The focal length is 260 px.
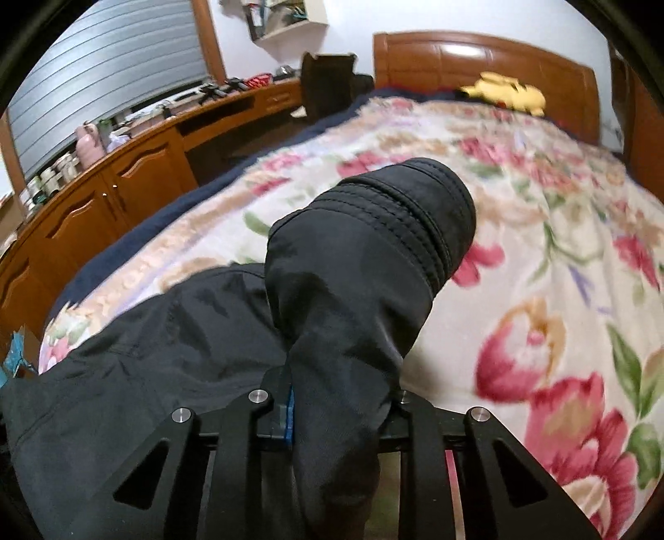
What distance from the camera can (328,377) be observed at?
0.280 feet

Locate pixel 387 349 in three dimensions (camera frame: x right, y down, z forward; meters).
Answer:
(0.021, 0.024, 0.093)

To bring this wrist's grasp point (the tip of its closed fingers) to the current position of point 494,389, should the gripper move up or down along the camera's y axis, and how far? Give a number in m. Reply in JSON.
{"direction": "down", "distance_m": 0.041}

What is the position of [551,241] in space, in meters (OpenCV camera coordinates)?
(0.292, -0.056, 0.252)

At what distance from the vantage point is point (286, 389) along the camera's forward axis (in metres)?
0.087

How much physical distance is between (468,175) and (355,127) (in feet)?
1.853

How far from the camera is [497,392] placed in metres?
0.152

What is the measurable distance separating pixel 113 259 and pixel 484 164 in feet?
2.685

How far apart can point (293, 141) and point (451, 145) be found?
506 mm

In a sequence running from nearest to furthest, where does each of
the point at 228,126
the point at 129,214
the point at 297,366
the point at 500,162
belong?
the point at 297,366 → the point at 500,162 → the point at 129,214 → the point at 228,126

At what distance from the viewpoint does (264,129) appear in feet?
4.330

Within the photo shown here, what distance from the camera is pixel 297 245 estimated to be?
0.364 feet

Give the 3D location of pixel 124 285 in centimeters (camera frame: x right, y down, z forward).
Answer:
(-33.5, 0.3, 33.7)

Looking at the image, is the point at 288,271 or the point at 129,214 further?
the point at 129,214

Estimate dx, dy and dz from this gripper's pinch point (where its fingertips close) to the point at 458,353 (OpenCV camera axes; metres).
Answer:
(0.099, 0.017, 0.055)

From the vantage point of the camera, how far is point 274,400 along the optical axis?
0.265 ft

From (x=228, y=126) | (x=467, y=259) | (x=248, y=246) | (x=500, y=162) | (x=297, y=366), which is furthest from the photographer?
(x=228, y=126)

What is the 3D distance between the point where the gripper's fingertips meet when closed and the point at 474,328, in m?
0.138

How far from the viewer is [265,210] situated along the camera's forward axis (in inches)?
15.80

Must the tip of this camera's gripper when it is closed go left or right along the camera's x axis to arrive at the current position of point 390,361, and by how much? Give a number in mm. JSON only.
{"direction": "right", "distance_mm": 21}

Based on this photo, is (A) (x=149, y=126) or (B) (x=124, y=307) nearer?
(B) (x=124, y=307)

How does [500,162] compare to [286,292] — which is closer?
[286,292]

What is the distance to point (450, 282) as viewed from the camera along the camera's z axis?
0.779 ft

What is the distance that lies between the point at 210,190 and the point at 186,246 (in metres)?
0.260

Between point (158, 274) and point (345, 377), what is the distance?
0.360m

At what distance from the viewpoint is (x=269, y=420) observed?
0.073 m

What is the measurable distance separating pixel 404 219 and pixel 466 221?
0.163 ft
